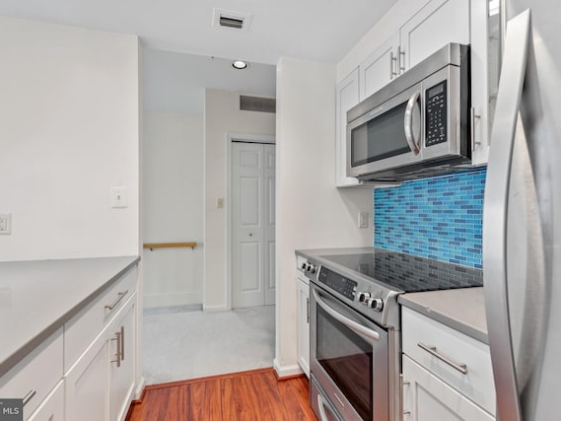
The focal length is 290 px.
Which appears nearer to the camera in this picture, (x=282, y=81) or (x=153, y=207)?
(x=282, y=81)

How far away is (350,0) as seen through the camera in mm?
1549

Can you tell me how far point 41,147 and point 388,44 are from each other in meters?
2.05

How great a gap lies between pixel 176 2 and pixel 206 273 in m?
2.59

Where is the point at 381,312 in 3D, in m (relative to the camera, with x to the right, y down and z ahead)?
(0.37, 0.38, 1.11)

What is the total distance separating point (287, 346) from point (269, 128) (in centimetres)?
245

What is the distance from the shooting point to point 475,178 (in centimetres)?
146

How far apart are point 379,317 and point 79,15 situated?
7.21ft

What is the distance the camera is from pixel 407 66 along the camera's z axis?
145 centimetres

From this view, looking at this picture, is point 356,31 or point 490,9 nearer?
point 490,9

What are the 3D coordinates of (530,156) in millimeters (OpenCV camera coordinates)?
(393, -85, 474)

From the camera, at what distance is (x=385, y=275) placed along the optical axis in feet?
4.33

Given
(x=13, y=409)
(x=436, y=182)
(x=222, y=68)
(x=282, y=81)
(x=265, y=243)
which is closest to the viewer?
(x=13, y=409)

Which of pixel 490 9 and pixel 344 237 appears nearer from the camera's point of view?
pixel 490 9

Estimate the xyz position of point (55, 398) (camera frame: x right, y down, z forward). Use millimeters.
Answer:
(-624, 522, 787)

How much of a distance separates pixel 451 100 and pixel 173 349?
8.50 ft

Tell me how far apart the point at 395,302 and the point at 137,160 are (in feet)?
5.40

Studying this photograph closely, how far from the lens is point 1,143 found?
1.61 metres

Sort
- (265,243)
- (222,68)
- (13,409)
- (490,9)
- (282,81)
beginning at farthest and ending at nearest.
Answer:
1. (265,243)
2. (222,68)
3. (282,81)
4. (490,9)
5. (13,409)

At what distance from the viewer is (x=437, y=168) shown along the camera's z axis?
4.41 feet

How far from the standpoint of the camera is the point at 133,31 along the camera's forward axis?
1766mm

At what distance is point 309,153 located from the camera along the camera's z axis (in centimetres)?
212

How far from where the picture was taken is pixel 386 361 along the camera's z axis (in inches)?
42.7
